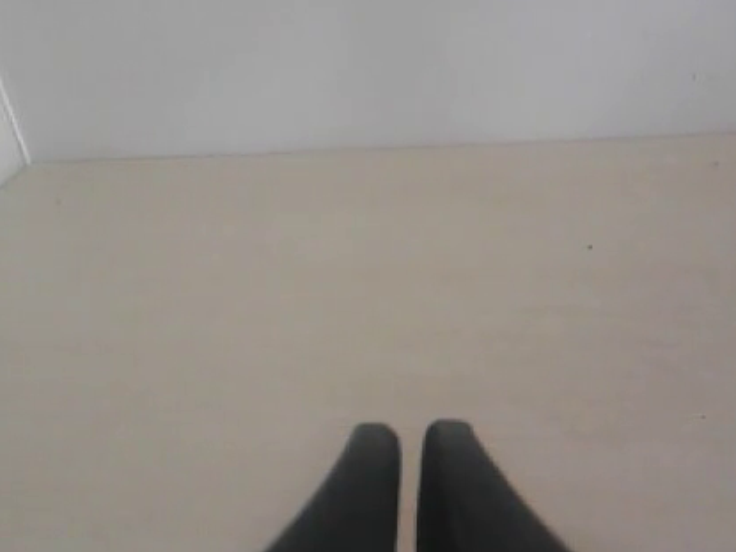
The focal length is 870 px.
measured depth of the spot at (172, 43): 65.1 cm
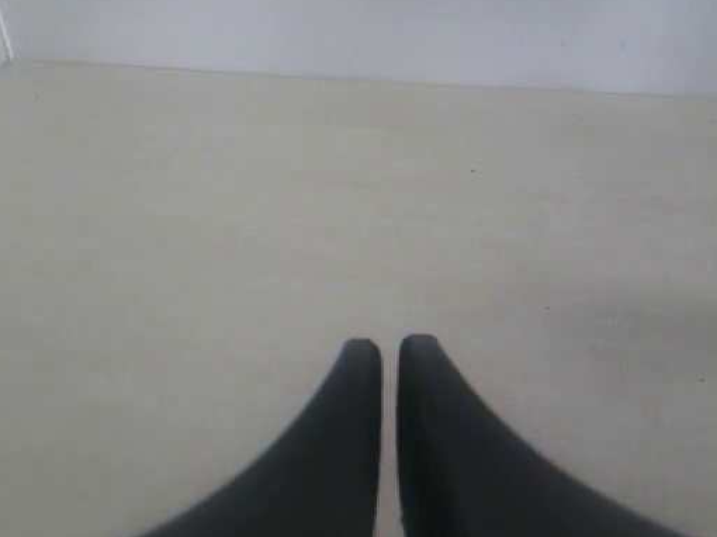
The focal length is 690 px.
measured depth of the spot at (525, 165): 52.9 cm
